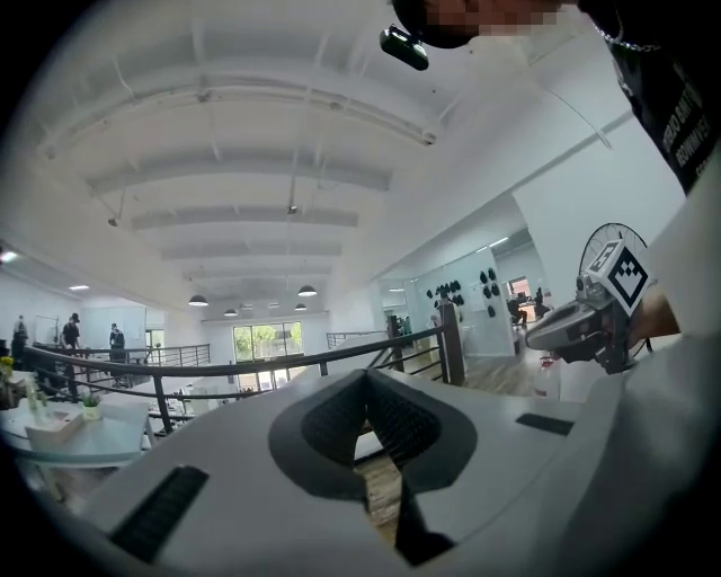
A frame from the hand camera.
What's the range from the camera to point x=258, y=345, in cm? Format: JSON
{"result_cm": 568.9}
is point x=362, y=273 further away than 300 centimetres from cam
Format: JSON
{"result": true}
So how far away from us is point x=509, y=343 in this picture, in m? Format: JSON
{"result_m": 2.728}
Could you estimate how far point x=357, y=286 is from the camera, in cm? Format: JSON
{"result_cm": 478.5}
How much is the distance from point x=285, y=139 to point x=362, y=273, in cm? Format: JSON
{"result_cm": 319.3}
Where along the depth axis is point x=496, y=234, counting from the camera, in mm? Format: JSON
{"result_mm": 2506}
